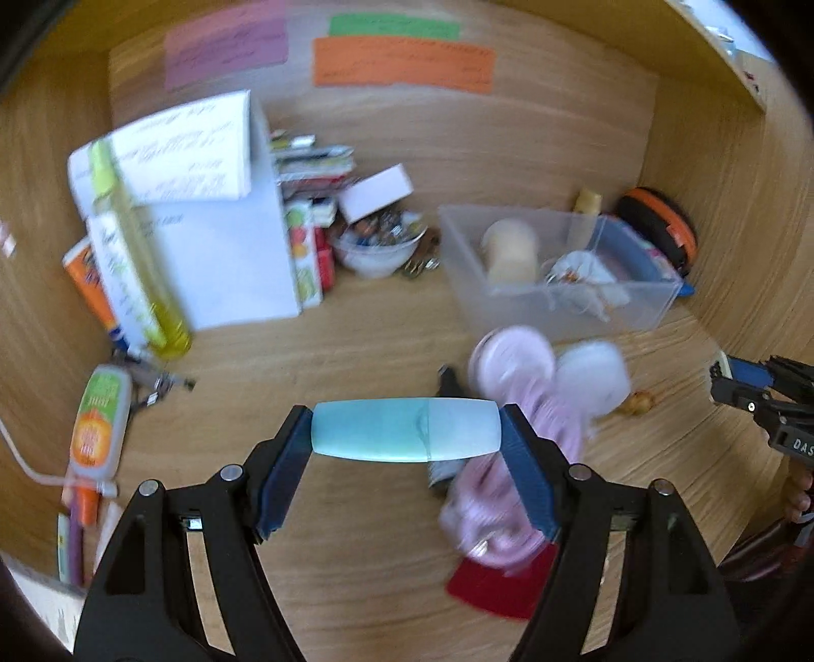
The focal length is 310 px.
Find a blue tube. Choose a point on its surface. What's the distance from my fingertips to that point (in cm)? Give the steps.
Where the fingertips would meet: pixel (406, 412), depth ~ 13.1 cm
Blue tube: pixel (405, 430), depth ~ 10.1 cm
Forward = object depth - fingertip depth = 10.1 - 13.1 = -3.0 cm
Right of the fingertips ~ 0.0 cm
Down from the fingertips ~ -0.2 cm
Total distance = sqrt(forward**2 + right**2 + down**2) = sqrt((-3.0)**2 + 0.0**2 + (-0.2)**2) = 3.0 cm
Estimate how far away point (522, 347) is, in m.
0.21
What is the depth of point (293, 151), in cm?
24.7
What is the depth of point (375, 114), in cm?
29.0
